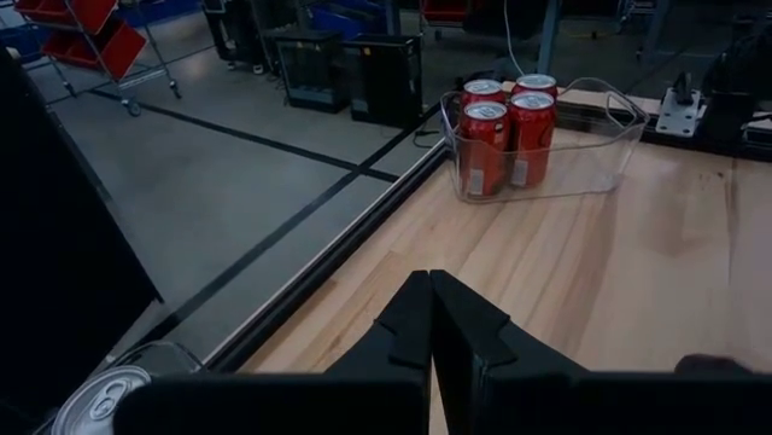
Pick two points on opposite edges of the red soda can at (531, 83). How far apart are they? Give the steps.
Actual span ≈ 5.6 cm
Opposite edges: (516, 82), (557, 87)
Span in pixels = √((557 - 516)² + (87 - 82)²) = 41 px
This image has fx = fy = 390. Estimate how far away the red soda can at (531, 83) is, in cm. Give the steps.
Distance from the camera = focal length × actual span / span in pixels = 390 × 5.6 / 41 = 53.3 cm
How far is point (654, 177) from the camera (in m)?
0.568
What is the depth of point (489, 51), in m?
3.623
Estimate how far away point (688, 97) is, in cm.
68.2
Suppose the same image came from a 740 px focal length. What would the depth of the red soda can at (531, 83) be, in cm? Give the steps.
Distance from the camera = focal length × actual span / span in pixels = 740 × 5.6 / 41 = 101.1 cm
